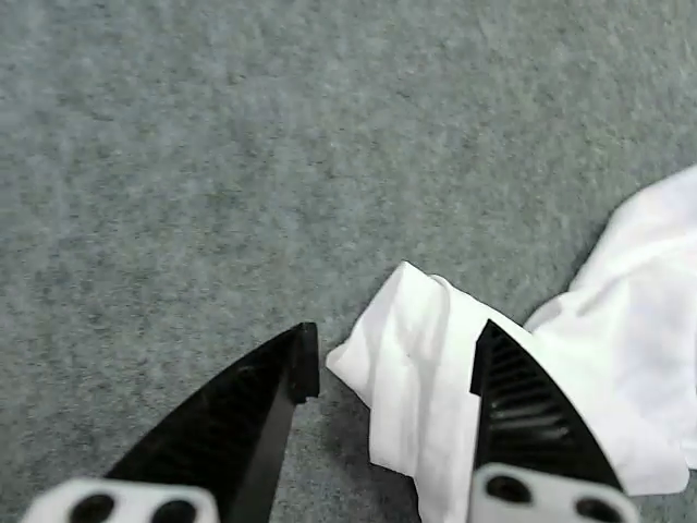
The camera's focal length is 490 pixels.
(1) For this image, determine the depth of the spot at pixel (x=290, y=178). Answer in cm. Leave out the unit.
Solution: 24.1
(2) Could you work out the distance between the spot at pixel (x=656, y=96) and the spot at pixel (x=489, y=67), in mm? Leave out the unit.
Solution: 100
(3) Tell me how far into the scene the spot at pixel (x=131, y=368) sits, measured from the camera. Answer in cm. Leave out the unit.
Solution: 22.6
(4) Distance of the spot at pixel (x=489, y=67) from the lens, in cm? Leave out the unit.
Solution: 26.3
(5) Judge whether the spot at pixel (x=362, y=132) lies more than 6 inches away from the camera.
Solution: Yes.
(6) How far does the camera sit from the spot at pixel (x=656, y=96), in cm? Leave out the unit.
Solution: 27.8
